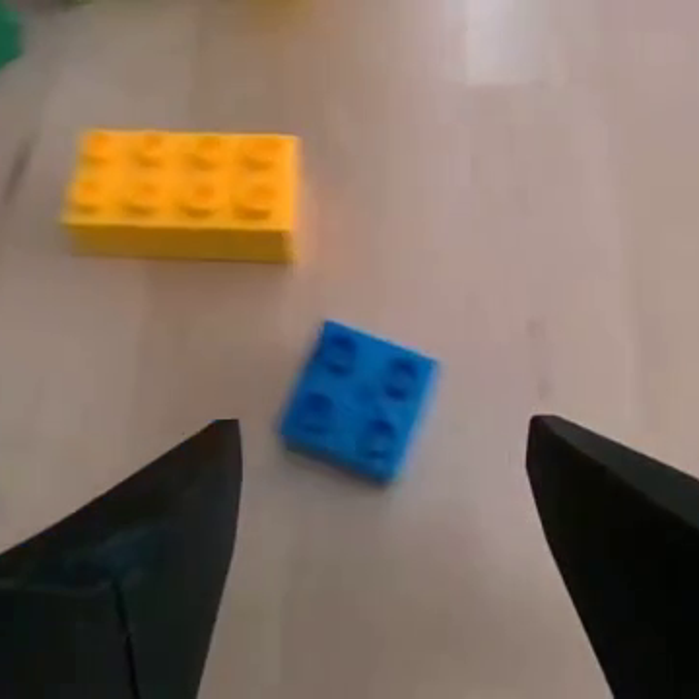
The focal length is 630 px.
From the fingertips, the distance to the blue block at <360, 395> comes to 4.6 centimetres.
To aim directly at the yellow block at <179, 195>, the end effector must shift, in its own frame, up.
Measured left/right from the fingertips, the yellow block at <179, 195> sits 5.0 centimetres to the left.
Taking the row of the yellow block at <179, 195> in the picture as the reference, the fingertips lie below it.
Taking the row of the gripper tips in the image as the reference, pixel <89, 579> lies below it.
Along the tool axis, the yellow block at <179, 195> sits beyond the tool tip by 8.1 centimetres.
